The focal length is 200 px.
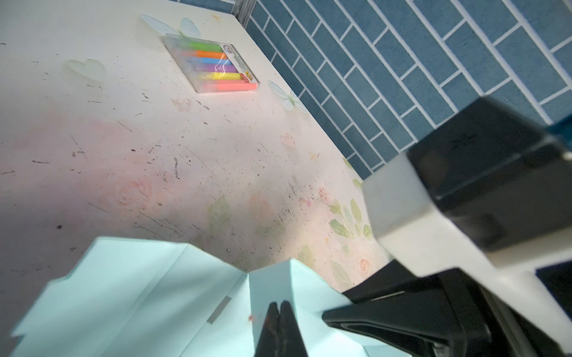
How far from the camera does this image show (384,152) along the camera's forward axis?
524 mm

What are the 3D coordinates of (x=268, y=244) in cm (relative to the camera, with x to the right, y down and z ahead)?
(-1.3, 6.3, 27.3)

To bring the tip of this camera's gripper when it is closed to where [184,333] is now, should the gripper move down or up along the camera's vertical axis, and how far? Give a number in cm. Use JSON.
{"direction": "down", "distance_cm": 2.9}

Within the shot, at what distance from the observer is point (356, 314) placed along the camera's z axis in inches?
5.06

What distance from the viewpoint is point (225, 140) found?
0.312m

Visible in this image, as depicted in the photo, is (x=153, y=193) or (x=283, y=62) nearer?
(x=153, y=193)

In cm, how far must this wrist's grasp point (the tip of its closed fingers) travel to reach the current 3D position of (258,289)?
2.7

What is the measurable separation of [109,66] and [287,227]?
30.9cm

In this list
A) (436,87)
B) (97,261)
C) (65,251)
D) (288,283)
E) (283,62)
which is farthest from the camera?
(283,62)

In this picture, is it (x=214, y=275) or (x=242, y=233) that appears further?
(x=242, y=233)

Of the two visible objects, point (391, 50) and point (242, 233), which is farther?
point (391, 50)

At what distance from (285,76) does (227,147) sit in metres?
0.391

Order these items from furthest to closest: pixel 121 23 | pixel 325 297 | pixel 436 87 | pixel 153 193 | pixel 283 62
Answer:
pixel 283 62 > pixel 436 87 > pixel 121 23 > pixel 153 193 > pixel 325 297

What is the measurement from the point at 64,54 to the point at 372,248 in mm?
536

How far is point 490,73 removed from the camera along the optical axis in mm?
371

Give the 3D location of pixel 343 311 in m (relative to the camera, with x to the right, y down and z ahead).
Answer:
(0.044, 0.074, 0.135)

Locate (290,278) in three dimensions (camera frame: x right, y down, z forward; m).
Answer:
(0.007, 0.041, 0.105)

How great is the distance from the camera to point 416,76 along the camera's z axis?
1.402 feet

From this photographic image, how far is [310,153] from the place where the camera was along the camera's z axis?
0.436 meters

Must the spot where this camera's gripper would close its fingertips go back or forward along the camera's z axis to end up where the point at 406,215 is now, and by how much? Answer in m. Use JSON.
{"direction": "back", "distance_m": 0.032}

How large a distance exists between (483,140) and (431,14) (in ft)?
1.652

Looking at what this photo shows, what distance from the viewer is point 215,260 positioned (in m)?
0.113

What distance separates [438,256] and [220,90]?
376 mm

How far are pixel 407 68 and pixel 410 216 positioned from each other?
509 millimetres

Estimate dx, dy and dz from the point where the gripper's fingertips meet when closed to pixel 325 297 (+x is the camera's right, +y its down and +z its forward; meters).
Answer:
(0.032, 0.012, 0.038)

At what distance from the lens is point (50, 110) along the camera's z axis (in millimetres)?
200

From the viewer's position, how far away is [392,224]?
6.5 centimetres
